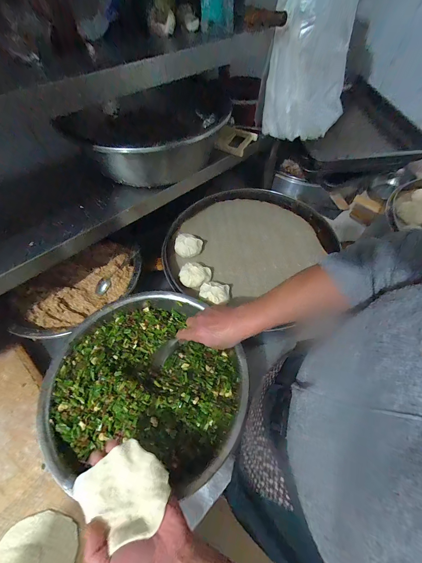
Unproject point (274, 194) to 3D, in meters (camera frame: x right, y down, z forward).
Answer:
(0.221, -0.305, 0.853)

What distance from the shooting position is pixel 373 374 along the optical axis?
0.25 meters

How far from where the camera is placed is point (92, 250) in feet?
2.22

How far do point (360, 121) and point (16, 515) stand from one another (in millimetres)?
1368

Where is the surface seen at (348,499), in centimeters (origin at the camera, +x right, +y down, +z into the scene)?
(11.5, 18.2, 20.4)

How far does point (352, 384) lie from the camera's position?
0.858ft

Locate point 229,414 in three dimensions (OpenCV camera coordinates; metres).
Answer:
(0.035, 0.258, 0.474)

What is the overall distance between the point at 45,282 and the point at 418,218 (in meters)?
1.13

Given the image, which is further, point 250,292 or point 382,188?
point 382,188

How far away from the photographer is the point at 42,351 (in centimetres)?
62.4

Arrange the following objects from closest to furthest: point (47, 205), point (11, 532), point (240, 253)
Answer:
point (11, 532) < point (47, 205) < point (240, 253)

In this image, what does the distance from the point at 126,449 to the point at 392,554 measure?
0.31 m

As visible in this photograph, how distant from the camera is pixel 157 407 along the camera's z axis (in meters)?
0.45

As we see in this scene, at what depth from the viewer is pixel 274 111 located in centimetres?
71.0

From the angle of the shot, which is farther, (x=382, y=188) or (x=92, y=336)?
(x=382, y=188)

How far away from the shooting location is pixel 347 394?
10.23 inches

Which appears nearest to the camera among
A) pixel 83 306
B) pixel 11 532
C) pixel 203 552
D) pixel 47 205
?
pixel 203 552

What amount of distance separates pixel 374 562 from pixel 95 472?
1.042ft

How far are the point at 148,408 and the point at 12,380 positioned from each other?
35.8 centimetres

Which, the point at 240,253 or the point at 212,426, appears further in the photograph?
the point at 240,253

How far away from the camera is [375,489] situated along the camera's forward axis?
18.8cm

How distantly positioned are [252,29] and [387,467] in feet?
2.56

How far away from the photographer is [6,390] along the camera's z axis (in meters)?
0.55
